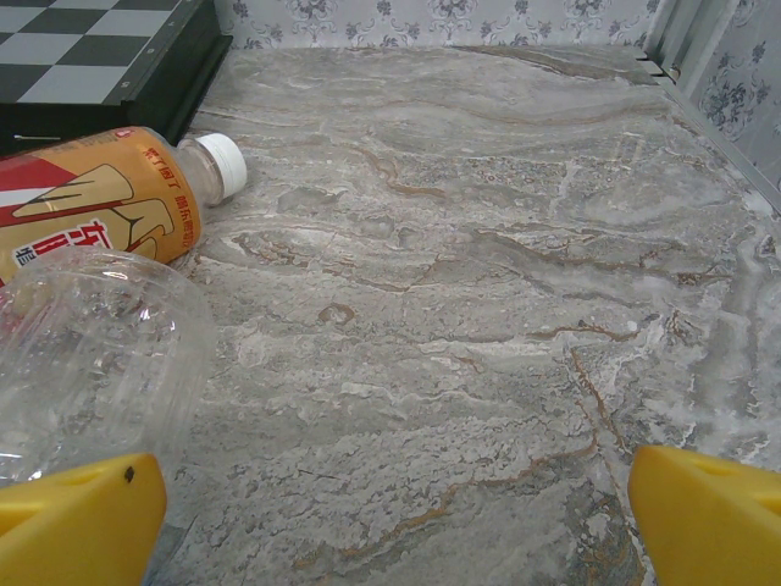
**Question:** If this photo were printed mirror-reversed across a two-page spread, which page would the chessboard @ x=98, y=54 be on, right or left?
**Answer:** right

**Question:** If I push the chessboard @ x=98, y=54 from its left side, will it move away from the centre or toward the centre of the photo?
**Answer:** toward the centre

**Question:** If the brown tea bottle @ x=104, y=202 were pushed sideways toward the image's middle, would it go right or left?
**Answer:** right

